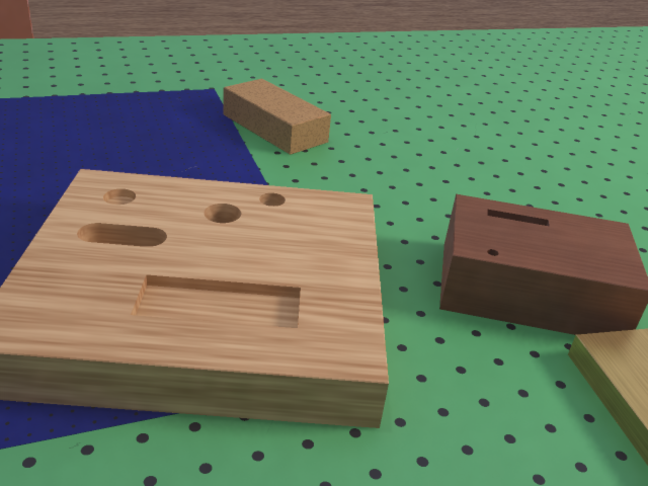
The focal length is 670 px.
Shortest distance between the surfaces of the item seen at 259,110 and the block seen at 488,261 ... 16.7 cm
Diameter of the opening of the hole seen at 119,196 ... 2.1 cm
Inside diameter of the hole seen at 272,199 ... 1.8 cm
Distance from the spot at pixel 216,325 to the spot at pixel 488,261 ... 16.5 cm
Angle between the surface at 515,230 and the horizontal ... 0 deg
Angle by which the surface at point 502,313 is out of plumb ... 0 deg
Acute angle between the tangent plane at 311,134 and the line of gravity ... 0 deg
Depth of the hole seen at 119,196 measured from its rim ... 0.6 cm
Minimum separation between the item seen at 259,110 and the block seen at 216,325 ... 11.2 cm
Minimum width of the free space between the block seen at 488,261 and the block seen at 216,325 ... 4.3 cm
